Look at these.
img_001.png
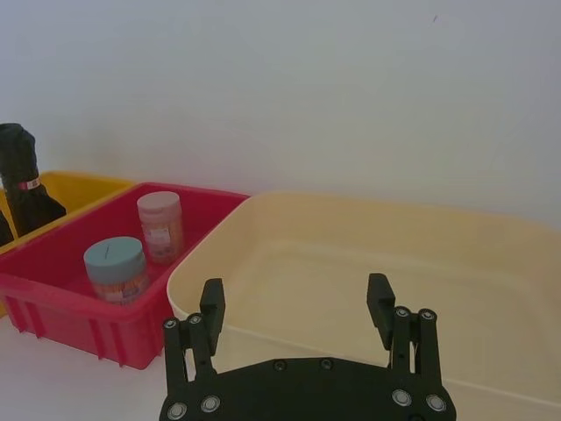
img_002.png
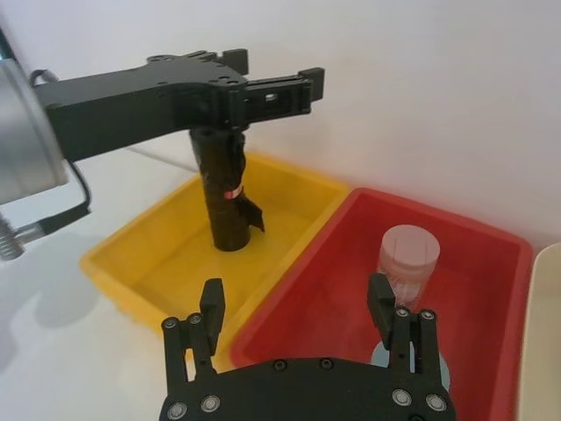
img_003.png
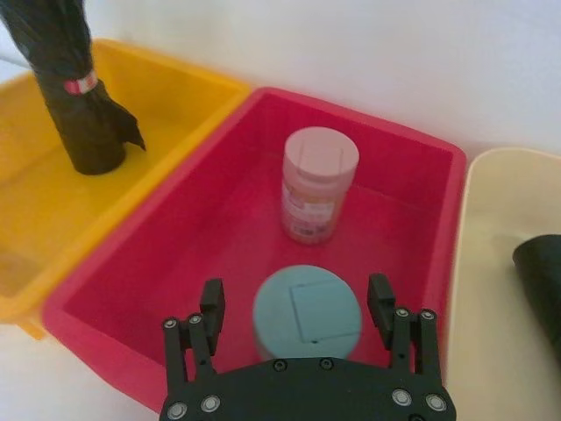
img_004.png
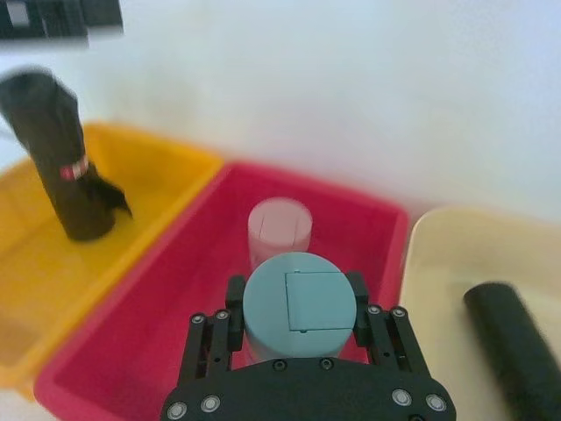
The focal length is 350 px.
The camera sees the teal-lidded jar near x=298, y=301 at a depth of 148 mm.
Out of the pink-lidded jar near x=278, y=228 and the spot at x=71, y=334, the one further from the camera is the pink-lidded jar near x=278, y=228.
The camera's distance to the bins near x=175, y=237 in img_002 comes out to 428 mm.
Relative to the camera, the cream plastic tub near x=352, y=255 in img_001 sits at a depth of 461 mm.
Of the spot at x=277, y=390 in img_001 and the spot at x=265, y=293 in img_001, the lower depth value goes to the spot at x=277, y=390 in img_001.
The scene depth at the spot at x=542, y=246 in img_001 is 379 mm.
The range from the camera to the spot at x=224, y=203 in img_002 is 376 mm.
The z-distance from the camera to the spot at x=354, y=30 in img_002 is 330 mm.
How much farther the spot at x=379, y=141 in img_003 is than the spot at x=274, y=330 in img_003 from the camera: 137 mm.
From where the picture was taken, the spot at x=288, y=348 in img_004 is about 136 mm away.
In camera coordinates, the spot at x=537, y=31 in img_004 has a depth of 228 mm.
